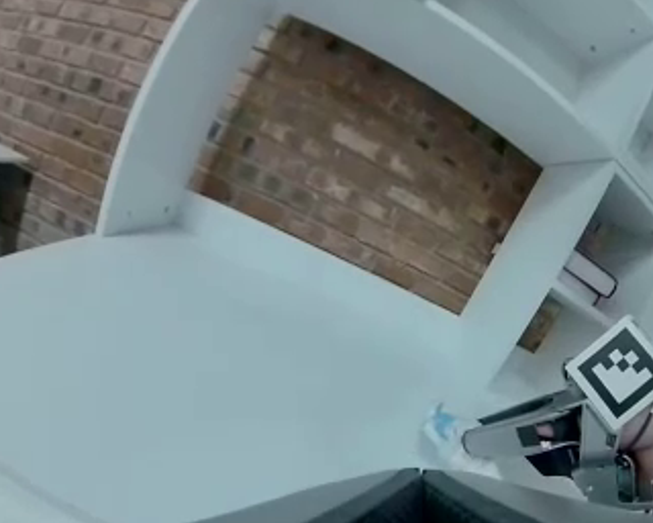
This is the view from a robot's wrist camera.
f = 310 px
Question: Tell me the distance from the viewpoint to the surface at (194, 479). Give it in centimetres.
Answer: About 18.1 cm.

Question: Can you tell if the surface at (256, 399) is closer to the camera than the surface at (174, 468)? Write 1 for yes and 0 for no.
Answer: 0

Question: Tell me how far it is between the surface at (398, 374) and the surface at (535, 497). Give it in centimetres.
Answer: About 40.7 cm.

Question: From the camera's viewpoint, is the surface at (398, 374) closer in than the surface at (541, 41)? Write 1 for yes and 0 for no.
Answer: 1

